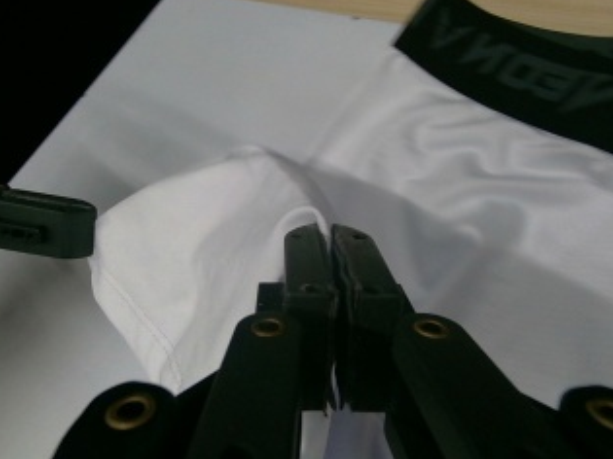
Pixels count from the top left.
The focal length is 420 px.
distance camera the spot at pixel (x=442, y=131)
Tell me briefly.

The camera is 19.0 cm from the spot at pixel (x=442, y=131).

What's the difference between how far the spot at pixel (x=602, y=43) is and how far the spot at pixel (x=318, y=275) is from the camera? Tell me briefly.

The gap is 8.9 cm.

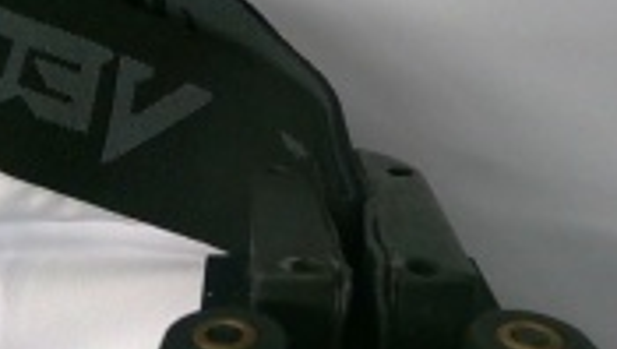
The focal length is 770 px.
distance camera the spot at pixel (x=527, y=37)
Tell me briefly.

The camera is 12.6 cm from the spot at pixel (x=527, y=37).

